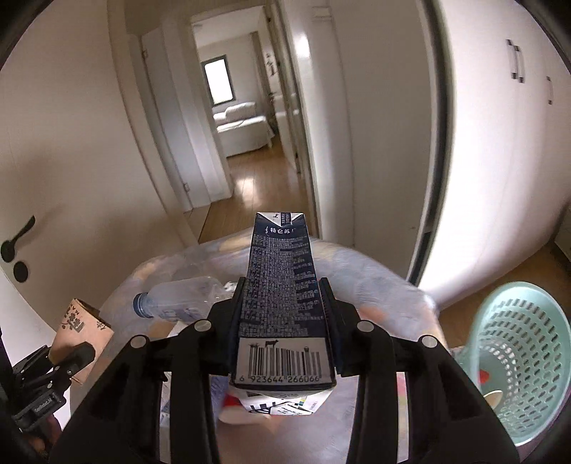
Q1. The point at 347,372 — depth, in meters? Leave out the unit.
A1. 0.062

Q2. How far does the point at 425,325 lie from the point of view of this shot, in meters? Leave out the unit.
A2. 0.203

Q3. Distance from the point at 425,325 to the point at 400,270, in meters? Leave out the unit.
A3. 0.538

Q4. The point at 445,101 nearer to the lens than the point at 301,337?
A4. nope

Q5. What is the depth value of the point at 348,104, in meters? Leave out the unit.
A5. 0.800

Q6. I'd like the distance from the camera to the point at 130,250. I need it in meters. Leave out the unit.
A6. 0.734

Q7. Depth of the point at 400,270 from the viewer, in meters? Leave out the unit.
A7. 0.686

